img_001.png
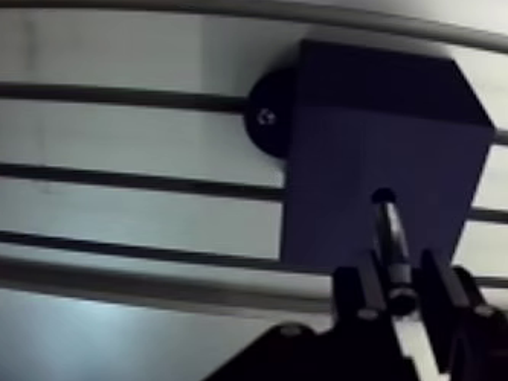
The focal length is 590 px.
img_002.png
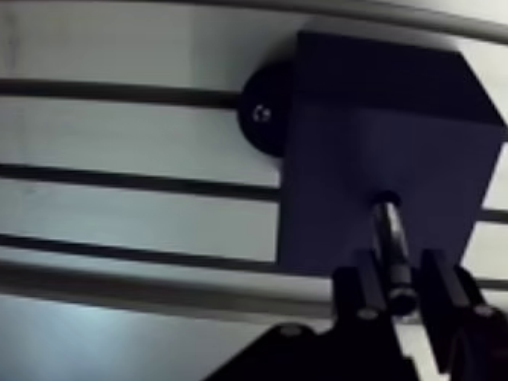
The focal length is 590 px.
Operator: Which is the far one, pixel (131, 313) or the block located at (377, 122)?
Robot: Pixel (131, 313)
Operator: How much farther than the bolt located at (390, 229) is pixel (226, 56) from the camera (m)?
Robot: 0.065 m
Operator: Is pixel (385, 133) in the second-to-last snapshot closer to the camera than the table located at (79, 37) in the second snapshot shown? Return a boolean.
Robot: True
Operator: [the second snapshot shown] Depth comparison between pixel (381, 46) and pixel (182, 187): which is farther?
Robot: Pixel (182, 187)
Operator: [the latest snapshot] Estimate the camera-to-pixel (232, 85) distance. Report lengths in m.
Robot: 0.262 m
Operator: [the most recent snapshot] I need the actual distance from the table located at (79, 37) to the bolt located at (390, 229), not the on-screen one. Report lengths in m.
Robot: 0.161 m
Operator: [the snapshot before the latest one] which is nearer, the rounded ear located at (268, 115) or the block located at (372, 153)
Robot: The block
